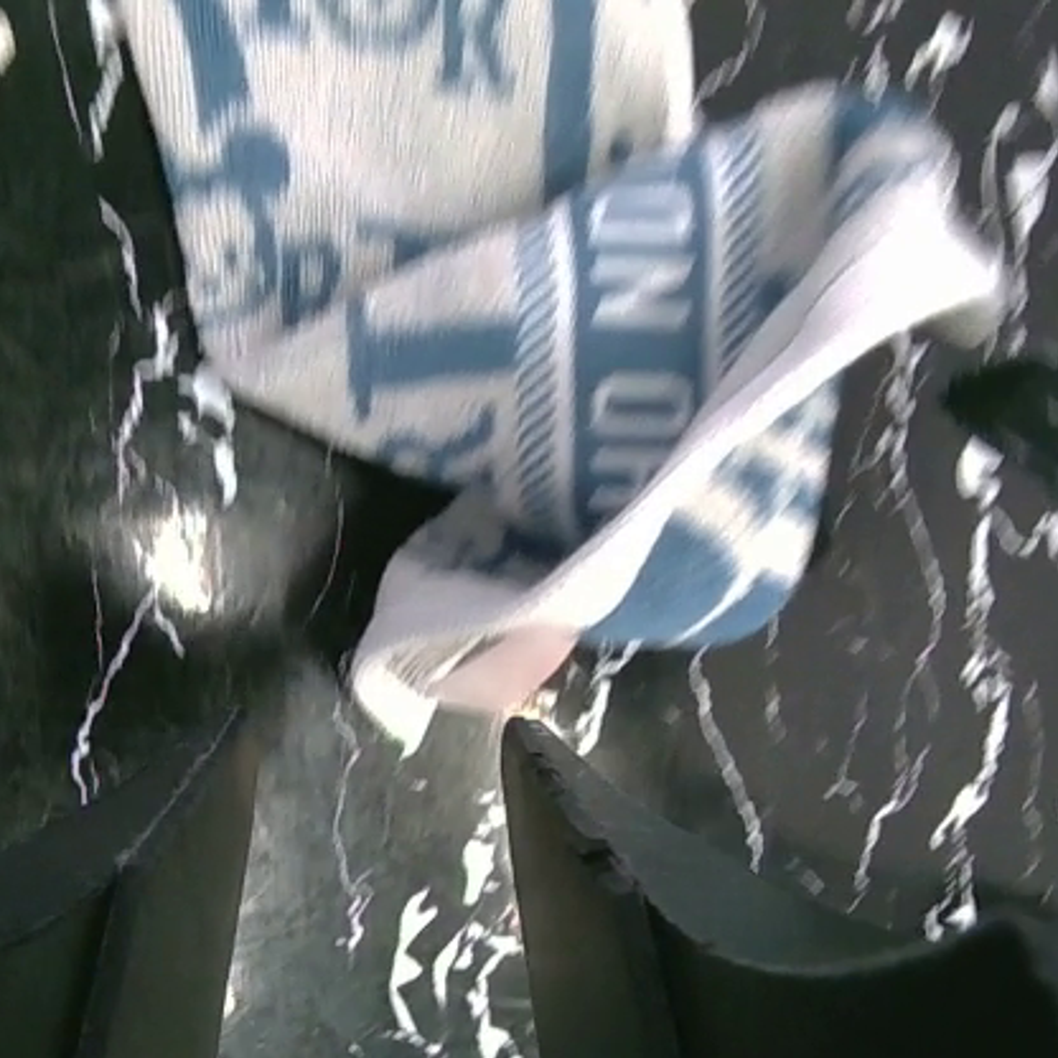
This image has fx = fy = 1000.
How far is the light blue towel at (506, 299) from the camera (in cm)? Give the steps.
True size: about 12.6 cm
Opposite edges: (233, 386), (951, 159)
Size in the image = sqrt((951 - 233)^2 + (386 - 159)^2) = 753 px
Depth = focal length * true size / size in the image = 1000 * 12.6 / 753 = 16.7 cm
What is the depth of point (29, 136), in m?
0.179
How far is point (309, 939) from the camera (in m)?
0.216
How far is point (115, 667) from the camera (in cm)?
19.4
